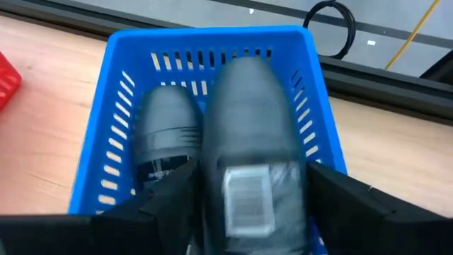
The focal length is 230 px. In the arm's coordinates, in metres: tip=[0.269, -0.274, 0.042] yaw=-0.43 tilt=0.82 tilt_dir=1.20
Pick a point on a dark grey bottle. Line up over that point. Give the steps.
Dark grey bottle: pixel (249, 134)
Going straight down, the gripper lands at: (249, 168)
Gap right in the picture ~ 0.000 m
Gap up in the picture ~ 0.002 m
Picture right, in the arm's axes = (cos(yaw), sin(yaw)) = (cos(-0.43), sin(-0.43)) = (0.909, -0.417)
Picture up, in the arm's axes = (-sin(yaw), cos(yaw)) = (0.417, 0.909)
Move = gap right * picture right + gap up * picture up = 0.000 * (0.909, -0.417) + 0.002 * (0.417, 0.909) = (0.001, 0.002) m
New position = tip + move = (0.269, -0.274) + (0.001, 0.002) = (0.270, -0.272) m
Distance to move = sqrt(0.001**2 + 0.002**2) = 0.002 m
Lined up before moving (within 0.02 m)? 0.002 < 0.02, so yes
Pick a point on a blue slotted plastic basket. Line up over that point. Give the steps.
Blue slotted plastic basket: pixel (117, 78)
Going straight down, the gripper lands at: (249, 168)
Gap right in the picture ~ -0.067 m
Gap up in the picture ~ 0.044 m
Picture right, in the arm's axes = (cos(yaw), sin(yaw)) = (cos(-0.43), sin(-0.43)) = (0.909, -0.417)
Picture up, in the arm's axes = (-sin(yaw), cos(yaw)) = (0.417, 0.909)
Move = gap right * picture right + gap up * picture up = -0.067 * (0.909, -0.417) + 0.044 * (0.417, 0.909) = (-0.043, 0.068) m
New position = tip + move = (0.269, -0.274) + (-0.043, 0.068) = (0.226, -0.206) m
Distance to move = sqrt((-0.043)**2 + 0.068**2) = 0.080 m
Lined up before moving (within 0.02 m)? 0.080 >= 0.02, so no
